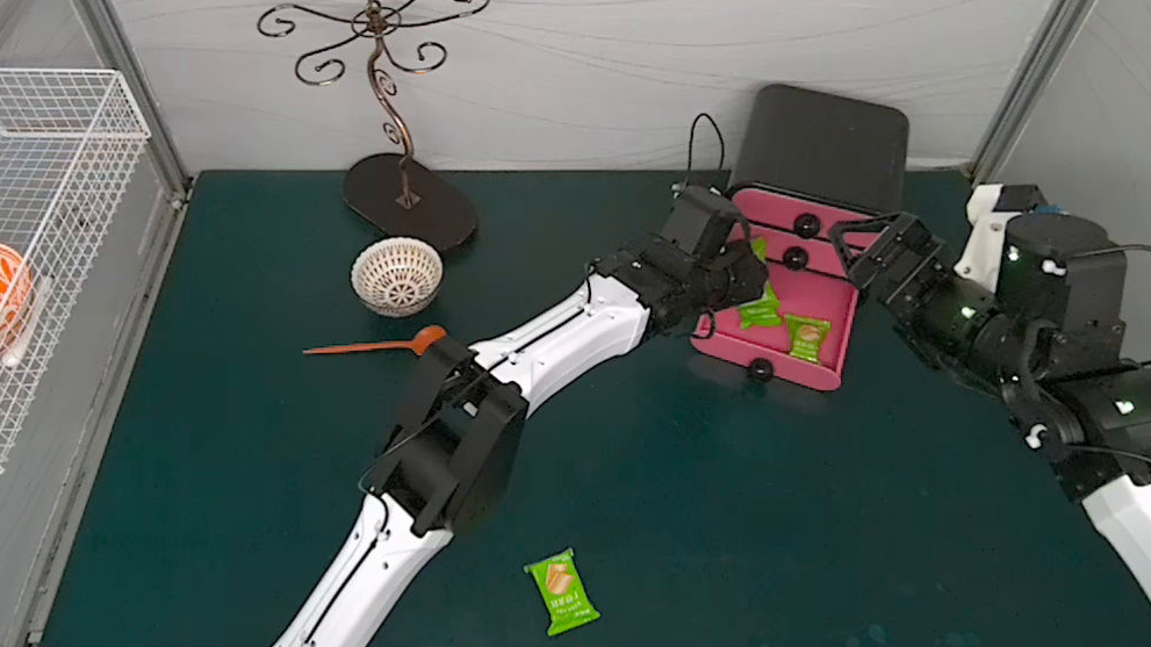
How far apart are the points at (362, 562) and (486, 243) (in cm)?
58.2
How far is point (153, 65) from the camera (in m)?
1.12
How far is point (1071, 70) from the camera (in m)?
1.10
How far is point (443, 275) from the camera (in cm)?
106.3
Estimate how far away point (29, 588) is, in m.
0.91
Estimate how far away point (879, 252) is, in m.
0.64
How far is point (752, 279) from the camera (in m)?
0.90
